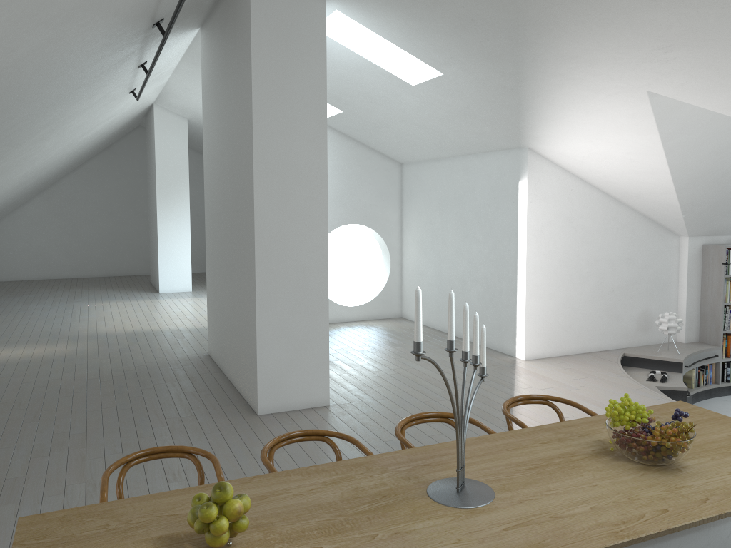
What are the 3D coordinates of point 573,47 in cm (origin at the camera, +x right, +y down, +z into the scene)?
(166, -166, 504)

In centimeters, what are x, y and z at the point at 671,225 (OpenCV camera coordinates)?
(408, -39, 845)

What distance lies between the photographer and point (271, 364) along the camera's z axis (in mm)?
5841

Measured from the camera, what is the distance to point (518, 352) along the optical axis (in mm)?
7923

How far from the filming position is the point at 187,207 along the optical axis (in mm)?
14109

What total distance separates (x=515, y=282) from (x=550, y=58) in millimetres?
3284

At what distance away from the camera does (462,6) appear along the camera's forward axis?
16.7ft

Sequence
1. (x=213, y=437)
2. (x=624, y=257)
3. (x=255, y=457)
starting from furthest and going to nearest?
(x=624, y=257)
(x=213, y=437)
(x=255, y=457)

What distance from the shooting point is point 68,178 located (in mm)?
16807

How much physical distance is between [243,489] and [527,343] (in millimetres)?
5863

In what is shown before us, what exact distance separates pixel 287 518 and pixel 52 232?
16598mm

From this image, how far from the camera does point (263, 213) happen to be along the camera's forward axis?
571 centimetres

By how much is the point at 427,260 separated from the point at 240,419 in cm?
499

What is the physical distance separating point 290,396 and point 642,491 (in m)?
3.92

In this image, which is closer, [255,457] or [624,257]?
[255,457]

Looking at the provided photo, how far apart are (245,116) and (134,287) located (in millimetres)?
10264

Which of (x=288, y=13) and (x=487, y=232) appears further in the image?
(x=487, y=232)

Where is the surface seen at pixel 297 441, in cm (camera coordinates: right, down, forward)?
(-36, 99, 335)

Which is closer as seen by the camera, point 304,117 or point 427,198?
point 304,117

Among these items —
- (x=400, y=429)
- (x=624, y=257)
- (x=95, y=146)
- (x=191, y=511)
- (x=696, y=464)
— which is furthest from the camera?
(x=95, y=146)

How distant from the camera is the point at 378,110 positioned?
8.39 metres

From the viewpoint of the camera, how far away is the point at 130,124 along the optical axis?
15012 millimetres

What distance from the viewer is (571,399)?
626 centimetres
